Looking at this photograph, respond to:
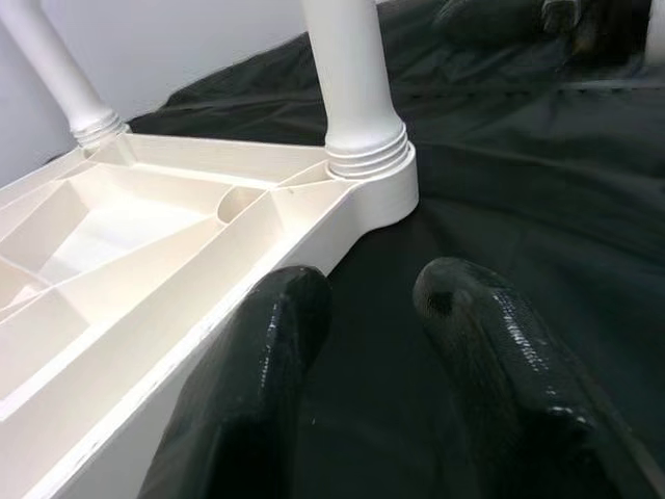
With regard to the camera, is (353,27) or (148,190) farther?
(148,190)

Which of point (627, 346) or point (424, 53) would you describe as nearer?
point (627, 346)

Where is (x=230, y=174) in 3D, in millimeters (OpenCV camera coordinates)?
(-84, -60, 343)

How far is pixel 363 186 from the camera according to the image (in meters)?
0.245

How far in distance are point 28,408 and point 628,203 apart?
306 millimetres

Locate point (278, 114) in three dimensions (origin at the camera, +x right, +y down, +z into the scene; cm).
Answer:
(-6.5, -15.7, 50.0)

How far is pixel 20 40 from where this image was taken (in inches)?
16.30

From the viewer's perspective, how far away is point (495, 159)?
11.82 inches

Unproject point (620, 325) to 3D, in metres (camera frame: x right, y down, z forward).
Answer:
(0.121, 0.033, 0.177)

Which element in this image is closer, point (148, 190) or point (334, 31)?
point (334, 31)

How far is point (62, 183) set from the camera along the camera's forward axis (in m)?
0.378

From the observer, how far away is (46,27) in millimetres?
418

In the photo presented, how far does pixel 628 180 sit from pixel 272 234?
0.216 m

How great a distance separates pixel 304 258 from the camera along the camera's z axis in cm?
22.0

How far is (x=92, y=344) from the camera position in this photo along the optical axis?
0.602ft

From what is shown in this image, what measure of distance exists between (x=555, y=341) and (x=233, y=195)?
25.6 centimetres

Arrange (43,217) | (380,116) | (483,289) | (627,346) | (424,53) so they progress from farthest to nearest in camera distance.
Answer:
1. (424,53)
2. (43,217)
3. (380,116)
4. (627,346)
5. (483,289)

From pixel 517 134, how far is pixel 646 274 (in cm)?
16.3

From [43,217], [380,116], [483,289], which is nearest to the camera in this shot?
[483,289]

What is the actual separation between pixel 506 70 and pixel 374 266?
0.300 metres

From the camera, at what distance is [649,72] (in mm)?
348

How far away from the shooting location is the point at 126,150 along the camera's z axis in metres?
0.422

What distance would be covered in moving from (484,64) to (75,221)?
42.9 centimetres
